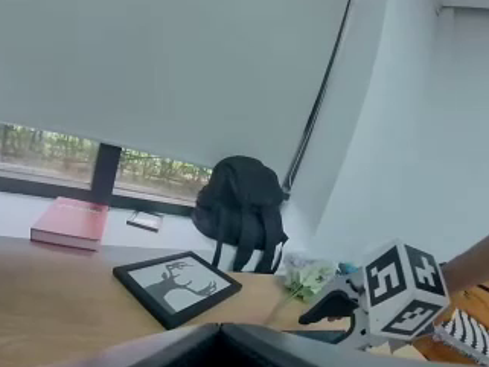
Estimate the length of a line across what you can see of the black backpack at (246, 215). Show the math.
Actual size ≈ 36.9 cm
Opposite edges: (197, 198), (282, 228)
Size in the image = √((282 - 197)² + (228 - 198)²) = 90 px
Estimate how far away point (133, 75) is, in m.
0.624
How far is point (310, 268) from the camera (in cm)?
48.4
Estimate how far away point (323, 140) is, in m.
1.079
